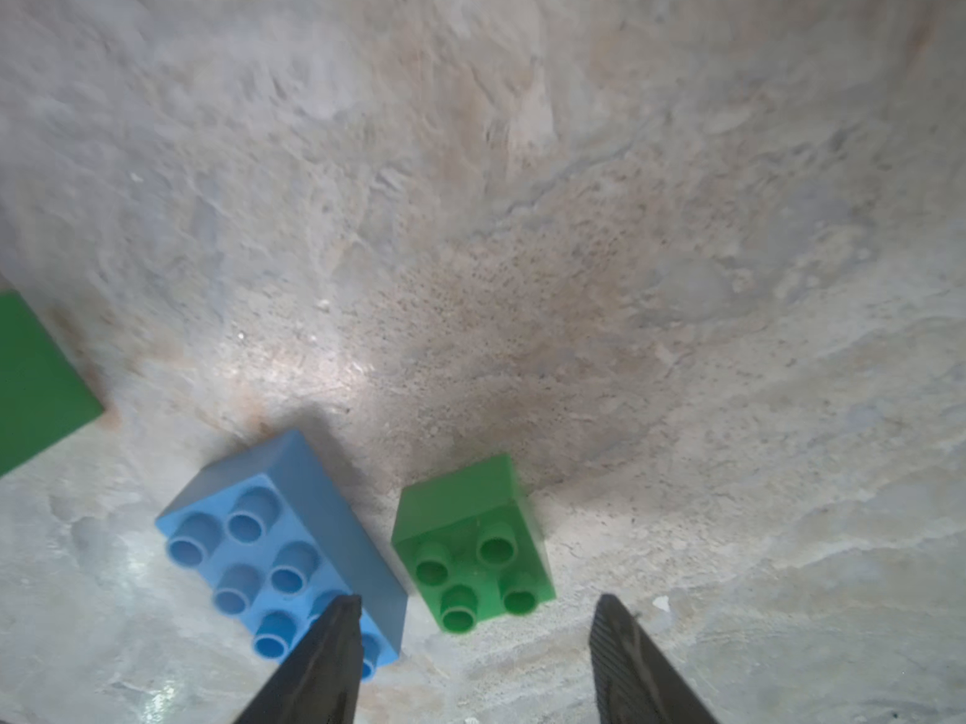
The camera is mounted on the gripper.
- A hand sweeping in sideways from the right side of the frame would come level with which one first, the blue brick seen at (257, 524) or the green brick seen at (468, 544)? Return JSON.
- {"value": "the green brick"}
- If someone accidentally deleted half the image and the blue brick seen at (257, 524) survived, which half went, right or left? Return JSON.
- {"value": "right"}
